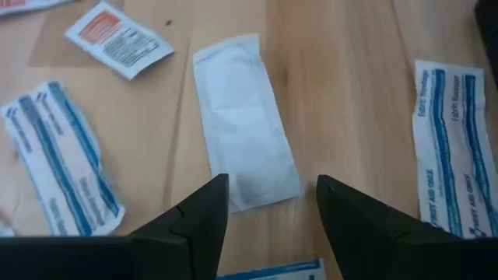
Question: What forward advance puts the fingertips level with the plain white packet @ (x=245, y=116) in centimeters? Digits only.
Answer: 2.4

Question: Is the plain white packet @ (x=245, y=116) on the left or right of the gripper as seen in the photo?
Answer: left

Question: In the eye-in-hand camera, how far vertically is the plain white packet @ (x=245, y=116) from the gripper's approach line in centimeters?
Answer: 2.4 up

